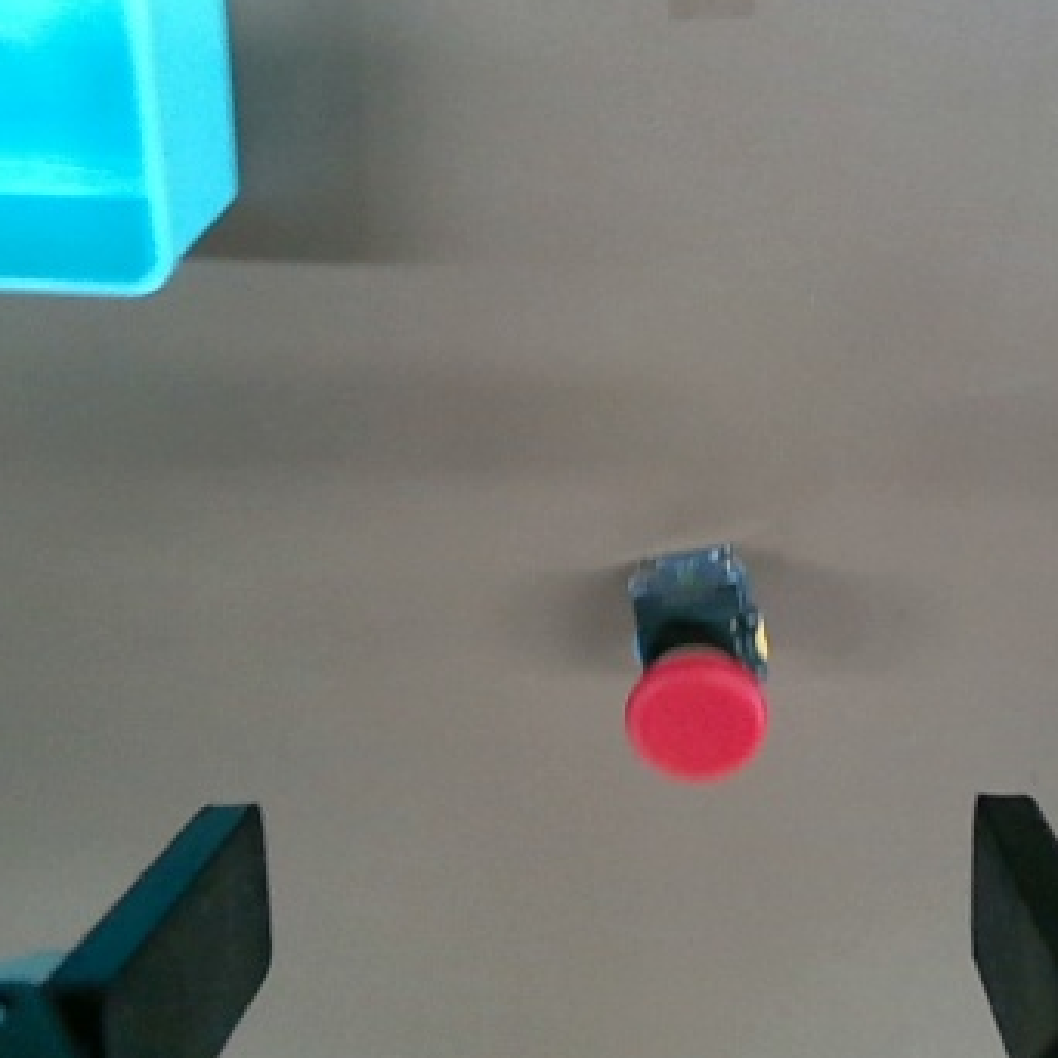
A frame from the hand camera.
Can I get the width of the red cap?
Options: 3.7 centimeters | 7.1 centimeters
3.7 centimeters
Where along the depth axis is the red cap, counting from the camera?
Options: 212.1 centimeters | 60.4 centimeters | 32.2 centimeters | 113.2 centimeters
32.2 centimeters
